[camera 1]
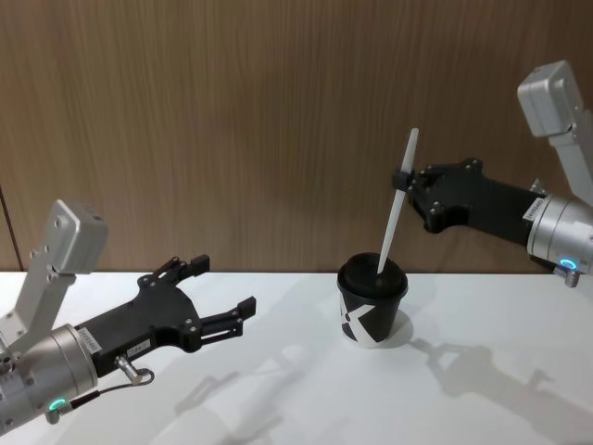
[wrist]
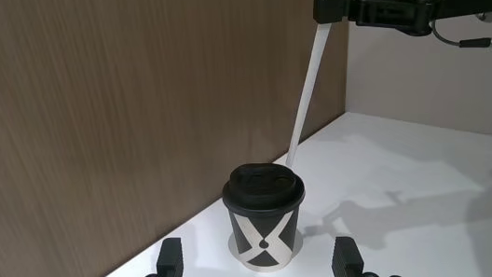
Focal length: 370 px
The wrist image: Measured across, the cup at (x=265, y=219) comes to 3.1in.
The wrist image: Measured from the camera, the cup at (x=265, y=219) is 14.7in away.
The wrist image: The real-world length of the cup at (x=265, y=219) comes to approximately 4.7in.
